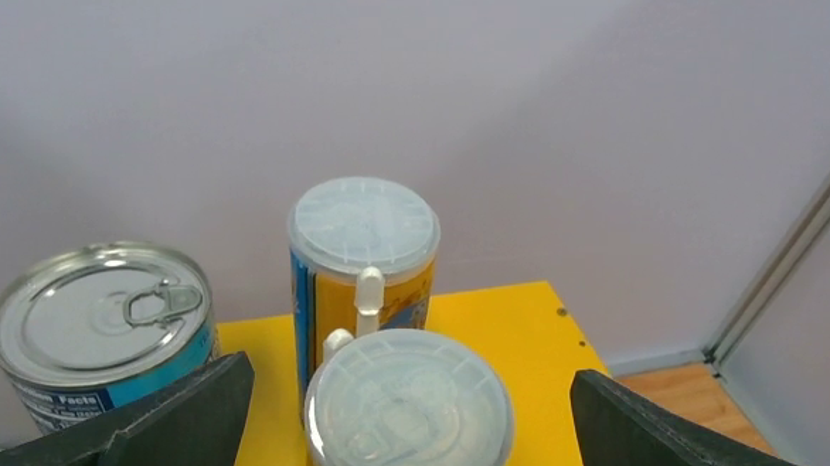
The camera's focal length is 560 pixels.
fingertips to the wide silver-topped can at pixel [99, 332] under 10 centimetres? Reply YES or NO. NO
